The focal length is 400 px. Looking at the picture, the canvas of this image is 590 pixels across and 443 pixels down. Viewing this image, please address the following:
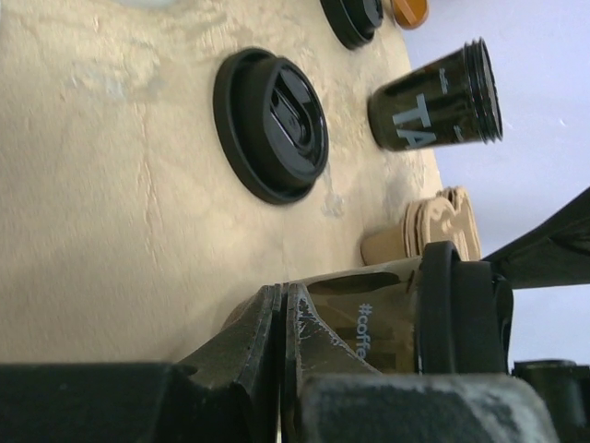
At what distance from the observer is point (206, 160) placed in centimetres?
18.4

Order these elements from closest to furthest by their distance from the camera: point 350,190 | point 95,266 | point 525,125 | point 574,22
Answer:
1. point 95,266
2. point 350,190
3. point 574,22
4. point 525,125

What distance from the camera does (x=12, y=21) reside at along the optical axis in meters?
0.123

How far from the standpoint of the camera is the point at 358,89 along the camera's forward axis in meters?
0.360

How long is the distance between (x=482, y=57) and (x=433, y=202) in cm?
12.9

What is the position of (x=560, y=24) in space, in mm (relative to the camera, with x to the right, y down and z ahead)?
(337, -250, 491)

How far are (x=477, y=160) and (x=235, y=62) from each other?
0.512 metres

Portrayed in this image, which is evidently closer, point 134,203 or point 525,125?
point 134,203

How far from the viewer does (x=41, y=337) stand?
0.381ft

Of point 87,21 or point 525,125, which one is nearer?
point 87,21

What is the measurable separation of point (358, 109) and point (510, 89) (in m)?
0.323

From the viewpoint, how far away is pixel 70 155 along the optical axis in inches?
5.19

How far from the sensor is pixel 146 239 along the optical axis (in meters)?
0.151

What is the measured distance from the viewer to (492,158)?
59.5 centimetres

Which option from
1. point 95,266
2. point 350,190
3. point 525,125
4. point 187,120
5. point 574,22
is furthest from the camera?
point 525,125

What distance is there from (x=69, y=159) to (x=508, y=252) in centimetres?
15.9

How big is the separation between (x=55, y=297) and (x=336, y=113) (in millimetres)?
244

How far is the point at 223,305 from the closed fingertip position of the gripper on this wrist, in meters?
0.044

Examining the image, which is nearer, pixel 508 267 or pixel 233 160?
pixel 508 267

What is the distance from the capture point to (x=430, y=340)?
110 millimetres

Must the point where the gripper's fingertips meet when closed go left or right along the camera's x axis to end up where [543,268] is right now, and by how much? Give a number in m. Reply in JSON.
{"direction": "right", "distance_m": 0.101}

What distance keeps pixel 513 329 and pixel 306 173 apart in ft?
2.141

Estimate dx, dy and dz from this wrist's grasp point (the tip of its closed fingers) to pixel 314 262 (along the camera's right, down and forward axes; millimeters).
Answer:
(16, 0, 104)

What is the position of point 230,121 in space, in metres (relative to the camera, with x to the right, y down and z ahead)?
(-0.031, -0.048, 0.191)

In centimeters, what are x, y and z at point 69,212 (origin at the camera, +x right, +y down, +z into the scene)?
(-7.2, -0.3, 12.9)

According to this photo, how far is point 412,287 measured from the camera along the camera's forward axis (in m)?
0.138

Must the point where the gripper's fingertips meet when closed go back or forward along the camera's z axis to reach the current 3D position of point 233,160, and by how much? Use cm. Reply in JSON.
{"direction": "forward", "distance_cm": 4.8}
